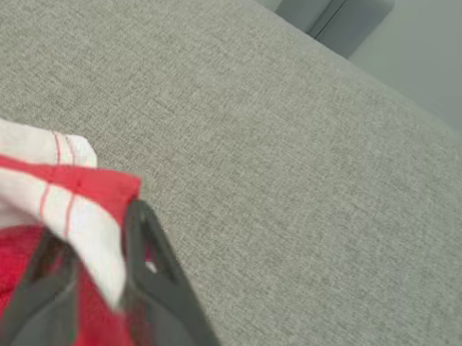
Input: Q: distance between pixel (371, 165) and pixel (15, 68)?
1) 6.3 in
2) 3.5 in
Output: 1
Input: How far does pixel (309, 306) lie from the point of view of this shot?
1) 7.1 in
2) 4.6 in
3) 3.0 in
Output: 1
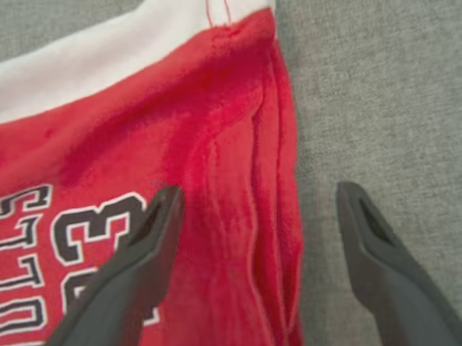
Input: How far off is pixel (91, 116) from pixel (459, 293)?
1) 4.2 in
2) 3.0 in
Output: 1
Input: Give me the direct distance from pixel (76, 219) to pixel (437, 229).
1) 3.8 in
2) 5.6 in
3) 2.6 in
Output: 1
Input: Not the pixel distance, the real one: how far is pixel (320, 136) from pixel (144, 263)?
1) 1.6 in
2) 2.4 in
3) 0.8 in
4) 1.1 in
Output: 2
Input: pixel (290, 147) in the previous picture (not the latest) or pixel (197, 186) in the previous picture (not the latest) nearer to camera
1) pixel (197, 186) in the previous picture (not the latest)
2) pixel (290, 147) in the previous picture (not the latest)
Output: 1
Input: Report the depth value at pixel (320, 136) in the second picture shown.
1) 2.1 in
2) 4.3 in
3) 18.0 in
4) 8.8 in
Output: 2
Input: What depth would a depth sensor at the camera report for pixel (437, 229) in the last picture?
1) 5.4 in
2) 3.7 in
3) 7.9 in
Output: 2
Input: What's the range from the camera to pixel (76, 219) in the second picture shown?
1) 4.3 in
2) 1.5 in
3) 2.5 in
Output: 1
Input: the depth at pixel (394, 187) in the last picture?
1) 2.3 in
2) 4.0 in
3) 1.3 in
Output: 2
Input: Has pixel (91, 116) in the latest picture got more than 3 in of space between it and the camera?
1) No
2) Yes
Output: 2
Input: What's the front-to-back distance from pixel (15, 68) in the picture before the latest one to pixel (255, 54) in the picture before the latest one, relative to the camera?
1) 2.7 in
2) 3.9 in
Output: 1
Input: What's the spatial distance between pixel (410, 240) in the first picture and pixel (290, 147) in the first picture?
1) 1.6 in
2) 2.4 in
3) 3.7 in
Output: 2
